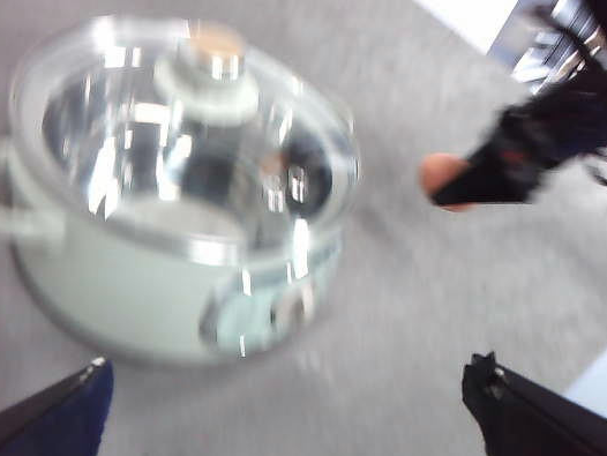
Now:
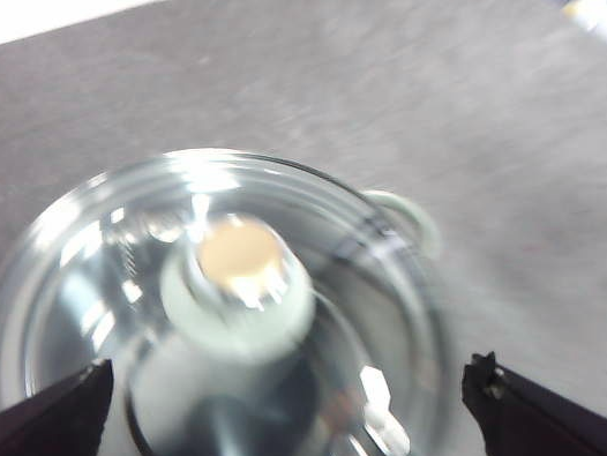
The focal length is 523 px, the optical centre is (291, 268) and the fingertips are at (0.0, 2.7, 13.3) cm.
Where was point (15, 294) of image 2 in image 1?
[45, 79]
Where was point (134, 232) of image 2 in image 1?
[141, 68]
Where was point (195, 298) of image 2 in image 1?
[180, 73]
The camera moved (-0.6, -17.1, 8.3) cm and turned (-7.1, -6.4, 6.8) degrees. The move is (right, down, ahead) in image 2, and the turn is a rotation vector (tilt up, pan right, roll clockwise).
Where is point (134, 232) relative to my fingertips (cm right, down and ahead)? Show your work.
Match in image 1: (141, 68)
Lens distortion: small
Without the rotation = (141, 68) rotated by (7.1, 6.4, -6.8) degrees = (169, 14)
Disparity in y = 14 - 232 = -218 px
Pixels from centre = 14 - 268 = -254 px
Depth = (focal length * move down - pixels from centre * move ahead) / disparity = (523 * (-17.1) - (-254) * 8.3) / (-218) = (-8943.3 - (-2108.2)) / (-218) = -6835.1 / (-218) = 31.4 cm
Right of the camera = (x - centre x) * depth / focal length = (134 - 291) * 31.4 / 523 = -9.4 cm
Down from the camera = (y - centre y) * depth / focal length = (232 - 268) * 31.4 / 523 = -2.2 cm
From the fingertips = (right, down, depth) - fingertips = (-9.4, -2.2, 31.4) - (0.0, 2.7, 13.3) = (-9.4, -4.9, 18.1) cm
Between the fingers? no
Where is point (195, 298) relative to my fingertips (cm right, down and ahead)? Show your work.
Match in image 1: (180, 73)
Lens distortion: small
Without the rotation = (180, 73) rotated by (7.1, 6.4, -6.8) degrees = (209, 12)
Disparity in y = 12 - 298 = -286 px
Pixels from centre = 12 - 268 = -256 px
Depth = (focal length * move down - pixels from centre * move ahead) / disparity = (523 * (-17.1) - (-256) * 8.3) / (-286) = (-8943.3 - (-2124.8)) / (-286) = -6818.5 / (-286) = 23.8 cm
Right of the camera = (x - centre x) * depth / focal length = (195 - 291) * 23.8 / 523 = -4.4 cm
Down from the camera = (y - centre y) * depth / focal length = (298 - 268) * 23.8 / 523 = 1.4 cm
From the fingertips = (right, down, depth) - fingertips = (-4.4, 1.4, 23.8) - (0.0, 2.7, 13.3) = (-4.4, -1.3, 10.5) cm
Between the fingers? no
